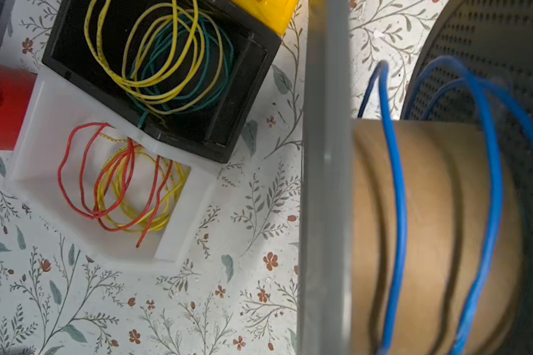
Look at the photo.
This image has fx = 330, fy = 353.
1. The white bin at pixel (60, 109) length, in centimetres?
18.6 centimeters.
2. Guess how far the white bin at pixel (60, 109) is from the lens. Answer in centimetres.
32.4 centimeters.
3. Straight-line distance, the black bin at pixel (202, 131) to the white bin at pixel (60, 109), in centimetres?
14.5 centimeters.
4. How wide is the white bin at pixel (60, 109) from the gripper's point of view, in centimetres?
12.1 centimeters.
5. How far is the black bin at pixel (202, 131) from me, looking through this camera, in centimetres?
31.1 centimeters.
